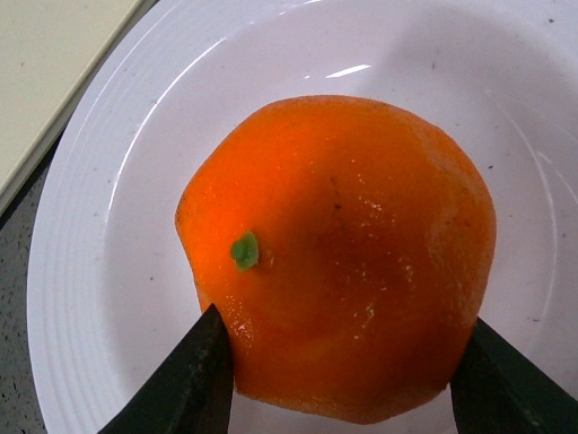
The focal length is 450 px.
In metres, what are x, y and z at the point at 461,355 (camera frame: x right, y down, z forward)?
(0.032, 0.026, 0.084)

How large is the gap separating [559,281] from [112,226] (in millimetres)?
147

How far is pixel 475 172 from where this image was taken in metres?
0.09

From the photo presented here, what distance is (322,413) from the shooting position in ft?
0.27

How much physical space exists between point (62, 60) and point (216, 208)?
0.677 ft

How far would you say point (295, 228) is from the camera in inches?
3.09

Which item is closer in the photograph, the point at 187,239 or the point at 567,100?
the point at 187,239

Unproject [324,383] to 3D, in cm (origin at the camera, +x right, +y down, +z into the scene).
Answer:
(0.6, 2.9, 7.7)

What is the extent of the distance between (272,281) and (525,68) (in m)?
0.10

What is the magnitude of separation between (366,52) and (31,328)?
154 millimetres

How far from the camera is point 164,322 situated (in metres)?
0.16

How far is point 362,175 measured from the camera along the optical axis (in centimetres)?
7.8

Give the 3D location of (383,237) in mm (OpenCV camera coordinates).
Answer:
(16, 4, 76)

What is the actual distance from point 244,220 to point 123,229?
3.99 inches

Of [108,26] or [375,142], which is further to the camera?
[108,26]

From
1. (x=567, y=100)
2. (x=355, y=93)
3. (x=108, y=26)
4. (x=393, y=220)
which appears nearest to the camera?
(x=393, y=220)

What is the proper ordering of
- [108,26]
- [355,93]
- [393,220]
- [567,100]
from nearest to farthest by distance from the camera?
[393,220] → [567,100] → [355,93] → [108,26]

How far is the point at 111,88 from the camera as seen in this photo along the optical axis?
0.579ft

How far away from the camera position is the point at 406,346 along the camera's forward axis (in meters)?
0.07

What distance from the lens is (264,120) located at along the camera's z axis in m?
0.09

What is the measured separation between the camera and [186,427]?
2.65 inches

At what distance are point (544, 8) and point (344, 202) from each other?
9.6 cm
